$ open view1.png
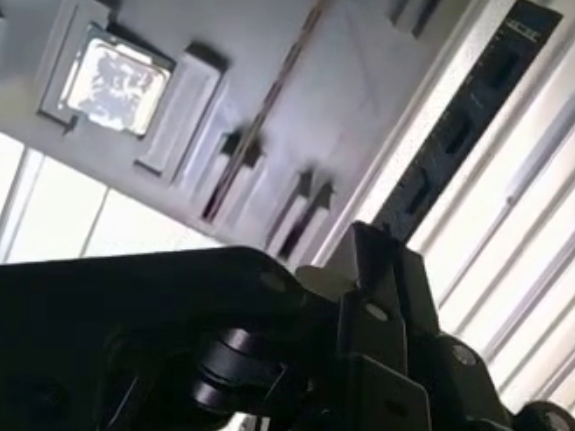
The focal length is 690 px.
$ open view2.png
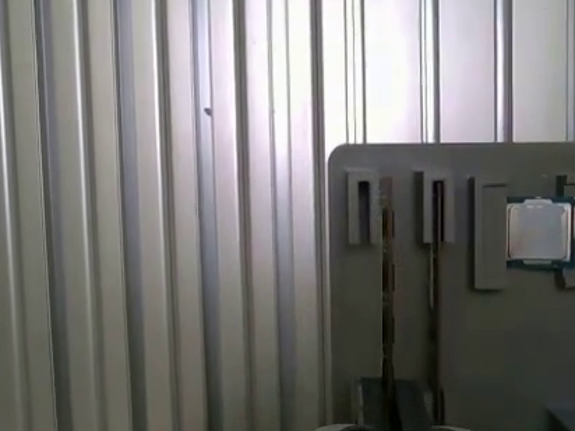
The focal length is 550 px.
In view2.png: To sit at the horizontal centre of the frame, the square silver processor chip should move left.
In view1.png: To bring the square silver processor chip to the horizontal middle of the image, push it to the right.
